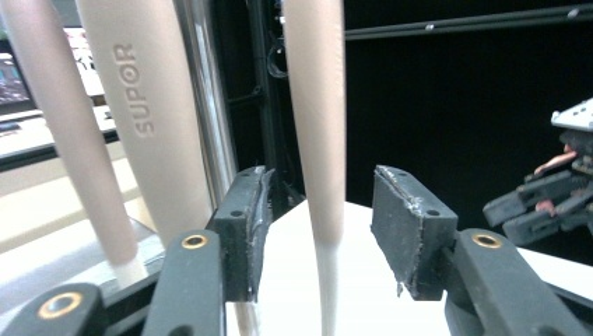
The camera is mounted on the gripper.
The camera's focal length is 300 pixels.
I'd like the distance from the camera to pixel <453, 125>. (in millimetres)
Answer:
1133 mm
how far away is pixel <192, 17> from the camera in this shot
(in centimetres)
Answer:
11.8 cm
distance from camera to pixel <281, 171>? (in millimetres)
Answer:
1669 mm
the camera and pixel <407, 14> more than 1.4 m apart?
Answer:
No
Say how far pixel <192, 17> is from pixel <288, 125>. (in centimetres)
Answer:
149.5 cm
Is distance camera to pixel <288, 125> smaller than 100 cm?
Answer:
No
